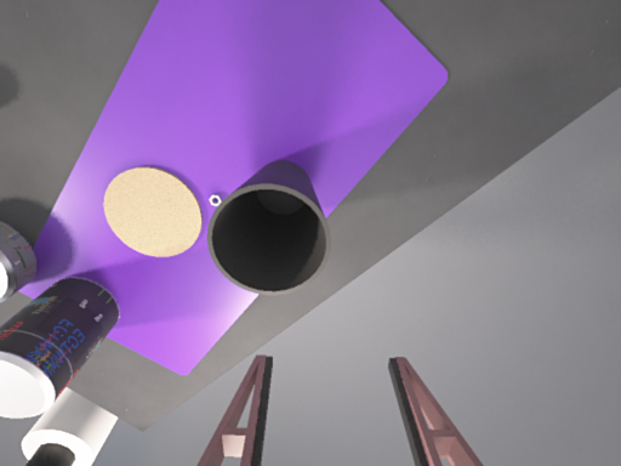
### Judging by depth only, is the can at pixel (51, 344) nearer to the viewer than the surface at (44, 249)? Yes or no?
yes

### What is the distance between the can at pixel (51, 344) and the cup at pixel (271, 232), measured point to point?
20.2 centimetres

### Depth reading at the coaster at pixel (153, 211)?
31.2 centimetres

